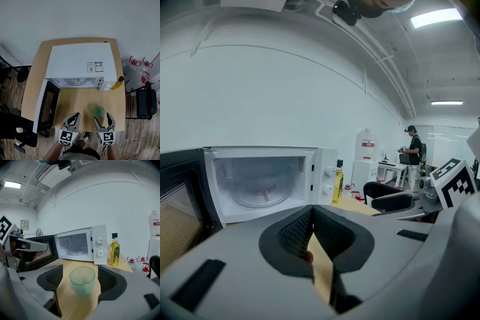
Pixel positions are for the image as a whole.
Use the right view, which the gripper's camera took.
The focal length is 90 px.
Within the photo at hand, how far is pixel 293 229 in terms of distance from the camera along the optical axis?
2.54 inches

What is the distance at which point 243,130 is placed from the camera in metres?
0.635

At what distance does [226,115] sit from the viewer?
0.525 meters

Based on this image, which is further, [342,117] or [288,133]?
[342,117]

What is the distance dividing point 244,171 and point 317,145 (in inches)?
31.35

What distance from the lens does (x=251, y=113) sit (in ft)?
2.108

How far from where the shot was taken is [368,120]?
162.4cm

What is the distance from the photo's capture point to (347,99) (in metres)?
1.267

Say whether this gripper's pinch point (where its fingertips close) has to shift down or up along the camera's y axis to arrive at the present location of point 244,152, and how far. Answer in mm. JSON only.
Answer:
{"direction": "up", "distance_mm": 72}

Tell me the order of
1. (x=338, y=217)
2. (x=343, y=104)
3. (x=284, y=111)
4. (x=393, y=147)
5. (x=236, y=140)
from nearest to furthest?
(x=338, y=217), (x=236, y=140), (x=284, y=111), (x=343, y=104), (x=393, y=147)

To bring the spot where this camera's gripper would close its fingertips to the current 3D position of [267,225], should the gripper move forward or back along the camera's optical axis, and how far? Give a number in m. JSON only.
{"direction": "back", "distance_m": 0.055}

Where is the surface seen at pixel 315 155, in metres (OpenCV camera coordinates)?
(-0.016, -0.014, 0.331)

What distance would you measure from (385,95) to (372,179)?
97.38 inches

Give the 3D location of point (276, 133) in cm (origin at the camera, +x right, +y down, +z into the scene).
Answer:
(-40.0, -24.9, 80.2)

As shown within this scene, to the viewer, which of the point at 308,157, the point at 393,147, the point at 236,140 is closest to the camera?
the point at 308,157

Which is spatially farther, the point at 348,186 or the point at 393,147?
the point at 393,147

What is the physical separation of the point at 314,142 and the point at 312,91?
23.99 inches

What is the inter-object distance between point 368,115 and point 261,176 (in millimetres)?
1952

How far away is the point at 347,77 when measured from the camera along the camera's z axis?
4.009 ft

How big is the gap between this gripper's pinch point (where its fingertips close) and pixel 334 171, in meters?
0.234

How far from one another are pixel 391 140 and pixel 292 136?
291.7 cm

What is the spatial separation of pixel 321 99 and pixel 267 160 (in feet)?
3.134

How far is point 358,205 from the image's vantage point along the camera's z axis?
406 mm

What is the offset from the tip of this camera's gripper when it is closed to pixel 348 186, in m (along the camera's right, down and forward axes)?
(0.397, 0.312, 1.151)

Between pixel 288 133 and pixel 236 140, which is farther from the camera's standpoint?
pixel 288 133

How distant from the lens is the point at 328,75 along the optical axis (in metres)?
1.029

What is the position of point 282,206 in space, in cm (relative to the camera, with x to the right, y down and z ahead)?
(-12.6, 16.0, 28.6)
